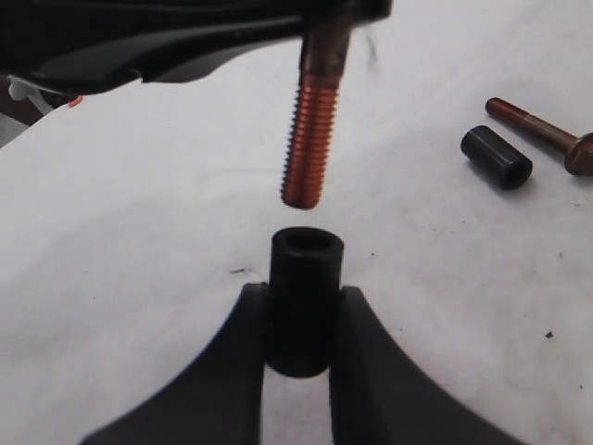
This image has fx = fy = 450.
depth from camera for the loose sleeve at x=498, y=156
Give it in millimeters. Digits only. 219
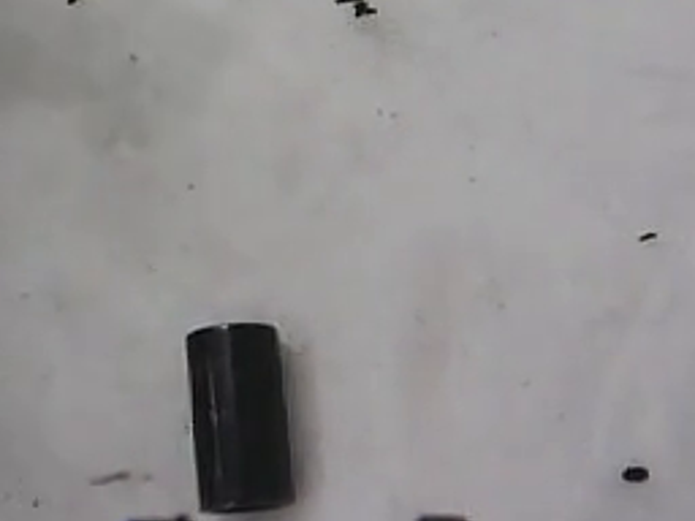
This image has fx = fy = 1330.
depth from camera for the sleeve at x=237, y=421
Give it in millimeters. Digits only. 246
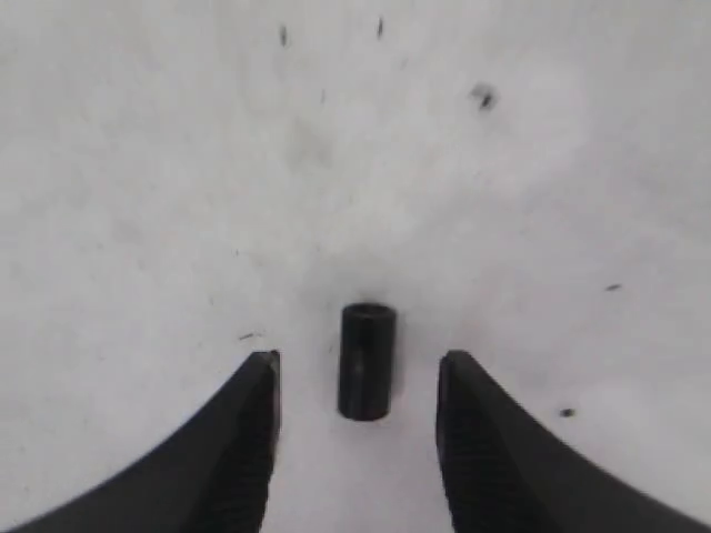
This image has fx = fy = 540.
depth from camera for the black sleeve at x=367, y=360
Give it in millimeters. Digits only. 197
